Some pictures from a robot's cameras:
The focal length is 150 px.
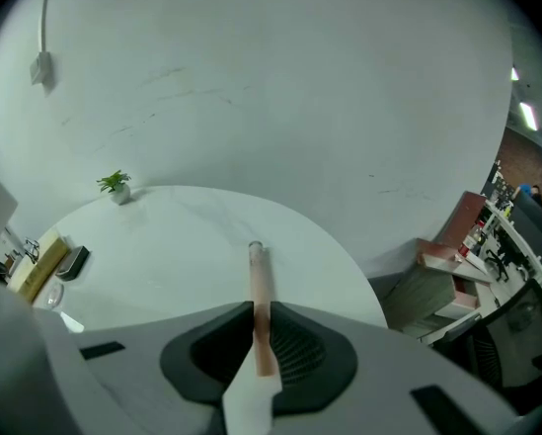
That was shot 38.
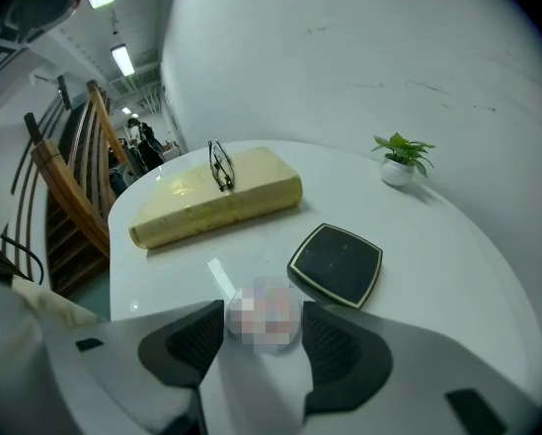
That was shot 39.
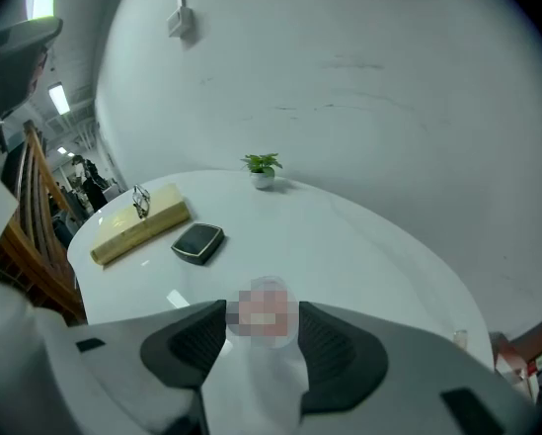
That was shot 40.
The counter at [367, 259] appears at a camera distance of 0.18 m.
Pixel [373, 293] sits 0.14 m from the camera.
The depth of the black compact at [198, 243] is 0.20 m.
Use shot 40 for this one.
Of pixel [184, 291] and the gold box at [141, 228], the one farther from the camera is the gold box at [141, 228].
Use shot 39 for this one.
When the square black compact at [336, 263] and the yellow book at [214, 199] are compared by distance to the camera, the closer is the square black compact.
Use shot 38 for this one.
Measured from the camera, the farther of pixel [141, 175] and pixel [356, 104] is pixel [141, 175].
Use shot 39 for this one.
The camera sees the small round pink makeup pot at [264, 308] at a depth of 0.10 m.
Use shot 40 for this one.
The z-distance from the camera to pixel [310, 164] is 0.36 m.
